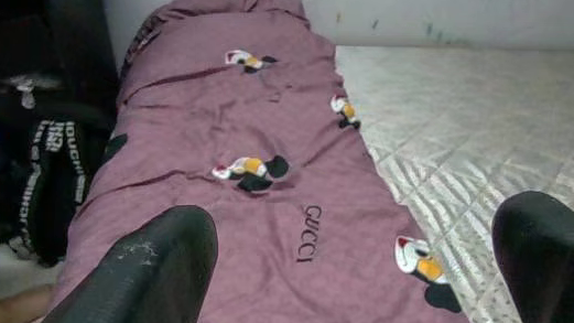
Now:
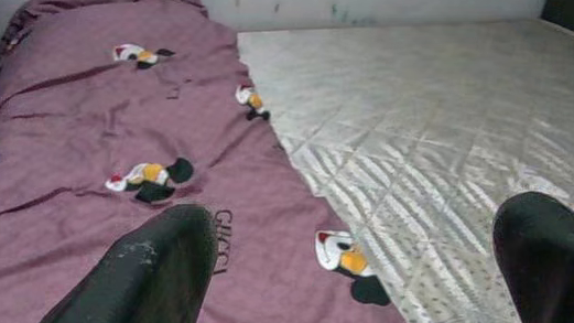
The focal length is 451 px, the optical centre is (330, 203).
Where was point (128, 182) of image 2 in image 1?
[231, 172]
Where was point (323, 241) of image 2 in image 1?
[402, 246]
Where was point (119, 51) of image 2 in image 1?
[230, 55]
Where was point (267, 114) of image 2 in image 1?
[357, 123]
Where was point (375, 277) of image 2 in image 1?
[448, 285]
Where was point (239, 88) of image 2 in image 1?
[334, 97]
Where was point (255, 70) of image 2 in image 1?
[349, 81]
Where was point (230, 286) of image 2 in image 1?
[315, 274]
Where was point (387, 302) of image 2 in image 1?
[458, 310]
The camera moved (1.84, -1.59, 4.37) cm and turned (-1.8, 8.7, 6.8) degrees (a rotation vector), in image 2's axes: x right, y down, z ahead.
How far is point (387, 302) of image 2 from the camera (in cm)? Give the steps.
Same point in image 1: (458, 310)
Lens distortion: small
With the camera's turn undone = (458, 310) rotated by (1.8, -8.7, -6.8) degrees = (396, 281)
Disparity in y = 281 - 302 = -21 px
Pixels from centre = 281 - 203 = 78 px
Depth = (focal length × move down - pixels from centre × move ahead) / disparity = (451 × (-1.59) - 78 × 4.37) / (-21) = (-717.09 - 340.86) / (-21) = -1057.95 / (-21) = 50.4 cm
